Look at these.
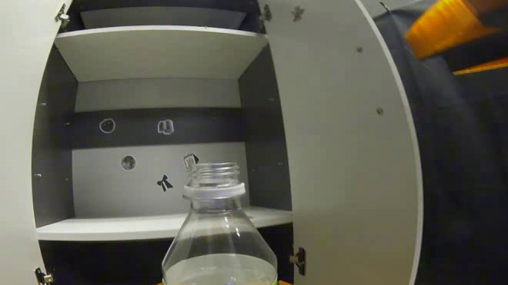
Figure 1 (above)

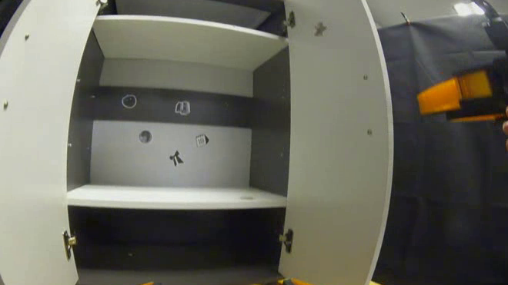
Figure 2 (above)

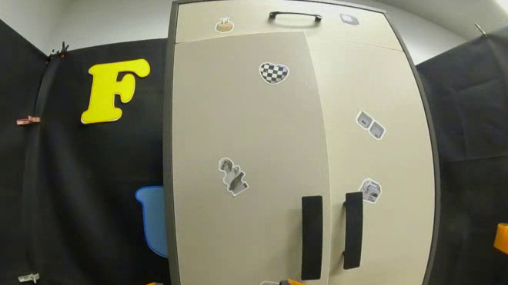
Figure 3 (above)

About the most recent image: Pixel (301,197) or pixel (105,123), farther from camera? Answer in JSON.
{"result": "pixel (105,123)"}
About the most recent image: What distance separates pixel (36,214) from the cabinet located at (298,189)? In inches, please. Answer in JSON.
{"result_in": 37.9}
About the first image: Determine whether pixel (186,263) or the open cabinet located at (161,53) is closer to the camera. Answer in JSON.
{"result": "pixel (186,263)"}
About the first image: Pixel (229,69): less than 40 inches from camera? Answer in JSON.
{"result": true}
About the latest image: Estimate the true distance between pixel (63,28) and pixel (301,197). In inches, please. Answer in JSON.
{"result_in": 60.1}
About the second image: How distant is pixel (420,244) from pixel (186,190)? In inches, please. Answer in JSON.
{"result_in": 48.1}
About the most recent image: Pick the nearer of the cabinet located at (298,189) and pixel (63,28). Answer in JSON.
{"result": "cabinet located at (298,189)"}
